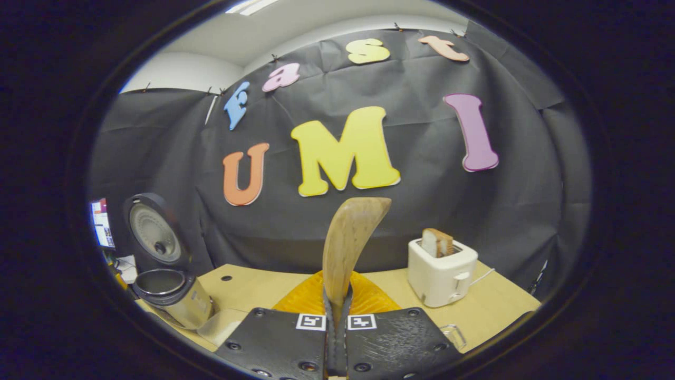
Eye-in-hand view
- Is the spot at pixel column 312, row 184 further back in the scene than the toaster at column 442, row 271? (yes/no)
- yes
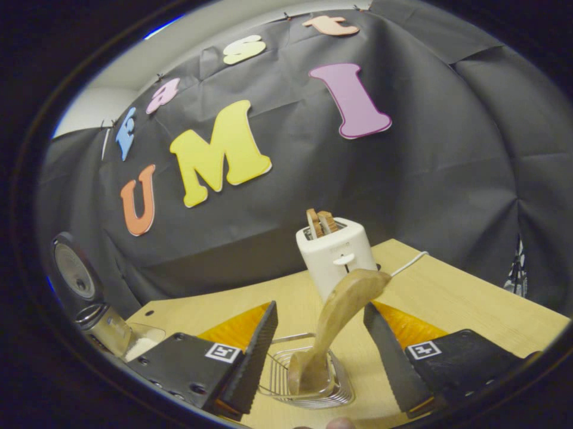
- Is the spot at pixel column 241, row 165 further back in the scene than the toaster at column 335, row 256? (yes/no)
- yes
